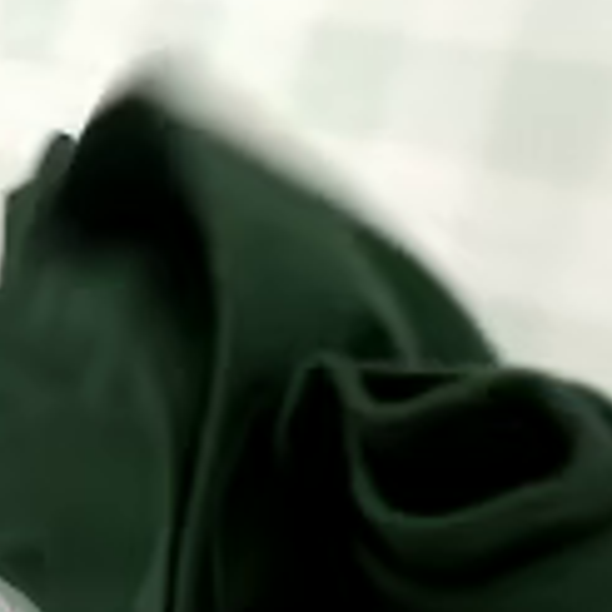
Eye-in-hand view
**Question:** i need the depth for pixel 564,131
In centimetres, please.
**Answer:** 38.9

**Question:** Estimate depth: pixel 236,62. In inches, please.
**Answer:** 17.4

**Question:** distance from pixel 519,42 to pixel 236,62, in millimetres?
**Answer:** 105

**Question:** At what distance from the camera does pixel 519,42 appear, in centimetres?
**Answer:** 40.1

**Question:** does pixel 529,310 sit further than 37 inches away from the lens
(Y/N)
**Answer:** N

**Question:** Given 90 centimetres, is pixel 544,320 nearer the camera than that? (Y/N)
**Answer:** Y

